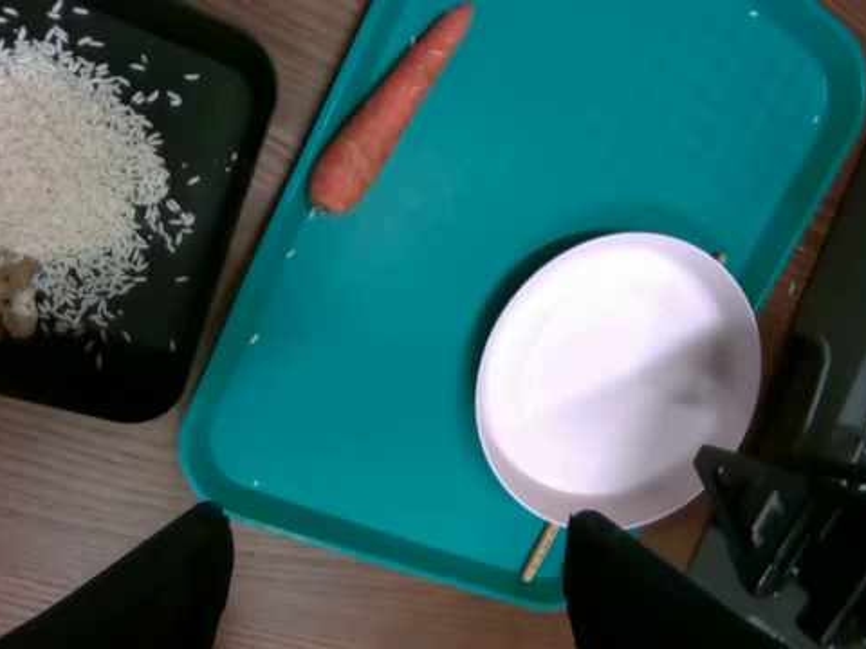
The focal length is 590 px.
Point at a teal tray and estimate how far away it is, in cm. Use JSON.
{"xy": [657, 116], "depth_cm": 34.7}
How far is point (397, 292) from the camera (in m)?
0.33
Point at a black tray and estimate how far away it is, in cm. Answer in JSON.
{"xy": [40, 370], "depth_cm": 28.9}
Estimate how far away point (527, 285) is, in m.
0.34
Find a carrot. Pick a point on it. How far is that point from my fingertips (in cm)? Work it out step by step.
Where the fingertips would meet: pixel (394, 533), depth ≈ 9.5 cm
Carrot: pixel (352, 161), depth ≈ 28.5 cm
Ahead = object depth − fingertip depth = 28.5 − 9.5 = 19.0 cm
Right of the fingertips ≈ -2.2 cm
Down from the fingertips ≈ -11.4 cm
Distance = √(ahead² + right² + down²) = √(19.0² + (-2.2)² + (-11.4)²) = 22.3 cm
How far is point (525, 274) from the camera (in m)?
0.35
